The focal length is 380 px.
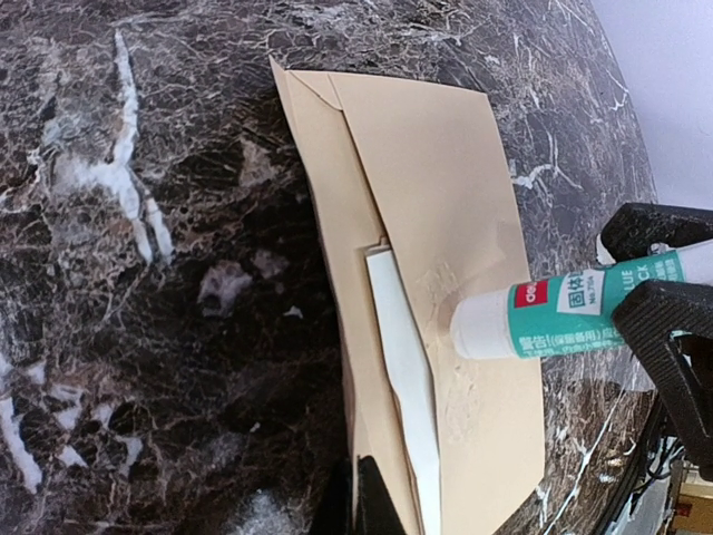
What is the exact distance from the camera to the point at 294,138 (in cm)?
11.3

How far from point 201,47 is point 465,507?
20.6 centimetres

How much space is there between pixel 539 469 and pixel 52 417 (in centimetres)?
23.4

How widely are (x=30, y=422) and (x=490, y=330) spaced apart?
0.128 m

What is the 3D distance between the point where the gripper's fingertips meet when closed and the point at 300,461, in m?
0.023

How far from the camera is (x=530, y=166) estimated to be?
0.640 feet

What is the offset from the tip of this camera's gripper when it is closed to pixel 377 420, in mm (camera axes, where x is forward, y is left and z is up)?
(28, -7, 4)

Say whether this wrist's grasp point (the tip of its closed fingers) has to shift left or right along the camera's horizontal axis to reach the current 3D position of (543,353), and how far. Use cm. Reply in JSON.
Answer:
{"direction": "right", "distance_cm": 5.4}

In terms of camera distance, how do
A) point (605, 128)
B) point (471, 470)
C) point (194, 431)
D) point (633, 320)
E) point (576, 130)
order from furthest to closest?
point (605, 128), point (576, 130), point (471, 470), point (194, 431), point (633, 320)

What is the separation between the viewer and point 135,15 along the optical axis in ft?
0.282

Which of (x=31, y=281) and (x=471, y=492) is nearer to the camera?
(x=31, y=281)

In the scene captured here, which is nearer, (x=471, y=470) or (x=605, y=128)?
(x=471, y=470)

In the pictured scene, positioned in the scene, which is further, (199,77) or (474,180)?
(474,180)

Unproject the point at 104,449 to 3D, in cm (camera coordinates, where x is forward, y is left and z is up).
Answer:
(7.7, 6.2, -4.6)

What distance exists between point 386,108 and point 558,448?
222 mm

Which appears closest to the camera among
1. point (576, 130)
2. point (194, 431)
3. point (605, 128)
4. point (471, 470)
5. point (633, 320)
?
point (633, 320)

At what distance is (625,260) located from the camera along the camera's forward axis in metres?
0.089

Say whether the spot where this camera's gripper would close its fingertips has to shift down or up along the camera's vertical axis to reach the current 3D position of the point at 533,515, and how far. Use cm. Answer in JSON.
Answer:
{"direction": "down", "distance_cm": 9.9}

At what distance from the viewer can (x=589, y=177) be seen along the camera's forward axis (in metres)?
0.252

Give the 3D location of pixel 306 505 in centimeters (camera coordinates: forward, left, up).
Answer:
(10.7, 1.3, -7.6)

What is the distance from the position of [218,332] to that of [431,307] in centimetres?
7.5

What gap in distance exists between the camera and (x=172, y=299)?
9.2 centimetres

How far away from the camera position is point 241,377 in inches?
3.94

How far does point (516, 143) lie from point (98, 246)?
199 mm

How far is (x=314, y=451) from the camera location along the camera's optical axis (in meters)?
0.110

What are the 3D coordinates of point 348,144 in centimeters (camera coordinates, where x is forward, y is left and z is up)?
(12.3, 0.0, 4.1)

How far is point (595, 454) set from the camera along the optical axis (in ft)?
0.794
